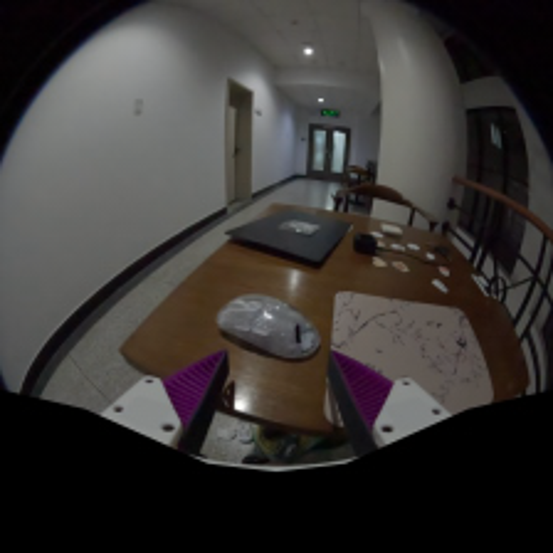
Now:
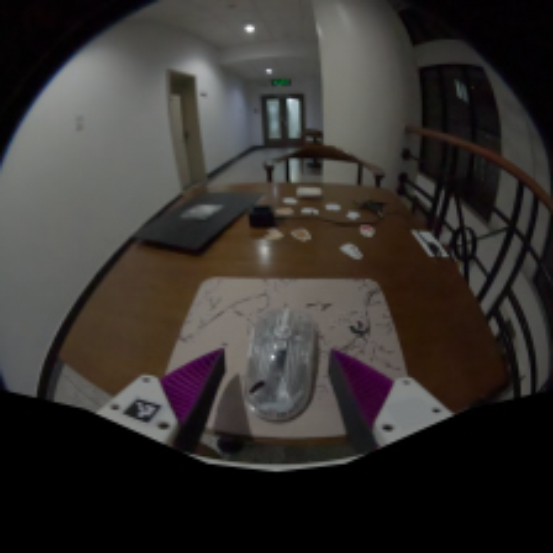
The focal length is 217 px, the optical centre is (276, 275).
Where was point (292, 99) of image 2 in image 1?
[339, 133]
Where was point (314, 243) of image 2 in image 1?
[412, 274]
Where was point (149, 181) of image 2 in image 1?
[198, 188]
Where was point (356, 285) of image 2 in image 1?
[451, 311]
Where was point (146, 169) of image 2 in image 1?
[197, 175]
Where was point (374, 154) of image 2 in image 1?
[423, 200]
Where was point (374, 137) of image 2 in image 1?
[425, 183]
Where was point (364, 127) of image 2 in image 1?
[417, 172]
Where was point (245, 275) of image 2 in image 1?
[372, 293]
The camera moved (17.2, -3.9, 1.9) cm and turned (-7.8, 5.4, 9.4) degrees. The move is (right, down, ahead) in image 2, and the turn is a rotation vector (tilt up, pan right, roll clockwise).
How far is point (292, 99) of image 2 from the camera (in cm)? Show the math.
Match in image 1: (339, 133)
Lens distortion: too large to triangulate
Depth ≈ 477.0 cm
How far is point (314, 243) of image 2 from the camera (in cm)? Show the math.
Match in image 1: (412, 274)
Lens distortion: too large to triangulate
Depth ≈ 38.9 cm
